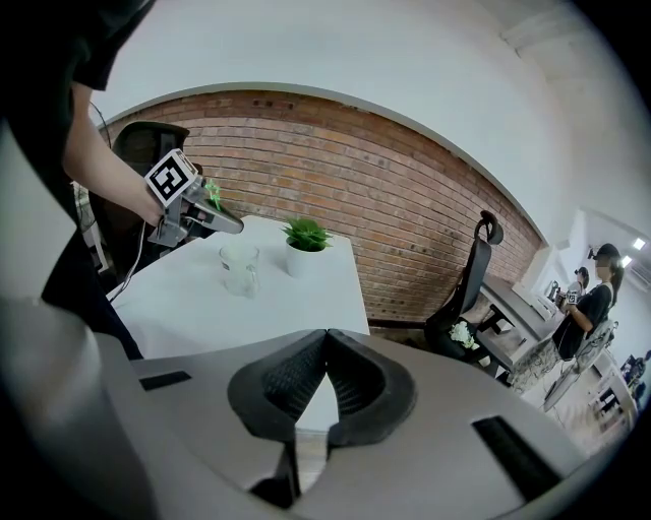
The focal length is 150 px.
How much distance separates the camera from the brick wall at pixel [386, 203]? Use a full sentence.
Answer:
From where the picture was taken, the brick wall at pixel [386, 203] is about 833 millimeters away.
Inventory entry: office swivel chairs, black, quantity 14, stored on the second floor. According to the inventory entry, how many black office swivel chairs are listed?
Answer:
The entry lists 14 black office swivel chairs.
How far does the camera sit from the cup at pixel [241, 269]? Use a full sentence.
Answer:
The cup at pixel [241, 269] sits 277 millimeters from the camera.
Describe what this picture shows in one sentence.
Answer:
A wide-angle view from a gripper shows a white table with a clear glass and a potted green plant, a person on the left holding a device with a black-and-white marker, and an office with a brick wall behind.
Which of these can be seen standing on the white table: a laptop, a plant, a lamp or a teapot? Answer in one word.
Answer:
Plant
